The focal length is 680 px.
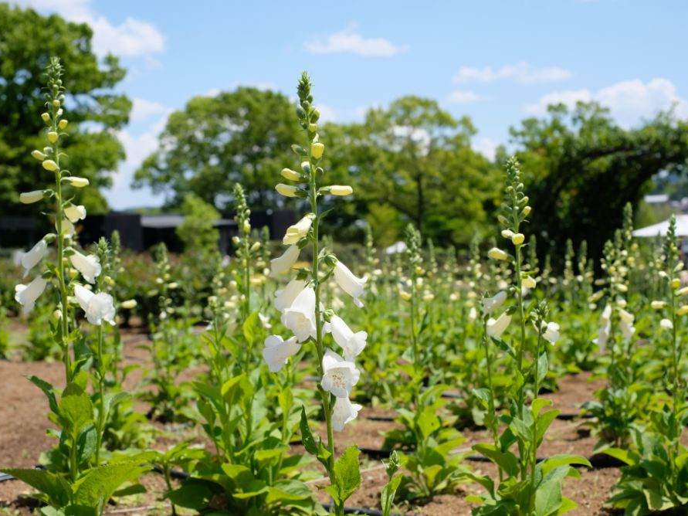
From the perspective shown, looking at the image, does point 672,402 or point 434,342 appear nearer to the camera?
point 672,402

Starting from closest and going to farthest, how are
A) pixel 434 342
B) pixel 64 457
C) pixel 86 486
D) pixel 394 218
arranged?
pixel 86 486 < pixel 64 457 < pixel 434 342 < pixel 394 218

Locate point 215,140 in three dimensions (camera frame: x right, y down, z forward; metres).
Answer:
(-9.05, -8.31, 48.20)

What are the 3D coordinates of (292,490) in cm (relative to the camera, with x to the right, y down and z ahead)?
(-27, 122, 357)

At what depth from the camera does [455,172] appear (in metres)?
35.7

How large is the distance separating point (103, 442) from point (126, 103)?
106 ft

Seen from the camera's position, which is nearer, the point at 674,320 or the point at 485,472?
the point at 674,320

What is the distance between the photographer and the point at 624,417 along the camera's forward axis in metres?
4.73

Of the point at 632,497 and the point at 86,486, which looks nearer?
the point at 86,486

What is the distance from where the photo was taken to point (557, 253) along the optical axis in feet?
53.6

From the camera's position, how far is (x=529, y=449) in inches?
120

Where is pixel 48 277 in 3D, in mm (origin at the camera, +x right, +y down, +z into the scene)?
(-1365, 91, 3150)

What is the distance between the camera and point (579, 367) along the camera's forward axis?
8.11 meters

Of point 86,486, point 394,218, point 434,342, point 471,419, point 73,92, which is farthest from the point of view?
point 394,218

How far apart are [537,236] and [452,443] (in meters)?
12.8

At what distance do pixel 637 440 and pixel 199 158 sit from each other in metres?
47.0

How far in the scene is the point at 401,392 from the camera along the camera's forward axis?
4884 millimetres

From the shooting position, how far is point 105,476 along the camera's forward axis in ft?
9.87

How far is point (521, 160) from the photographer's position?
16914mm

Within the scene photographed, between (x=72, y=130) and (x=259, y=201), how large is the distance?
17.5 m

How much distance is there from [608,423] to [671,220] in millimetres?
1527

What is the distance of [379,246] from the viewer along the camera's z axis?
1376 inches

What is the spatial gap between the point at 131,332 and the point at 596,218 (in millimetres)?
10954
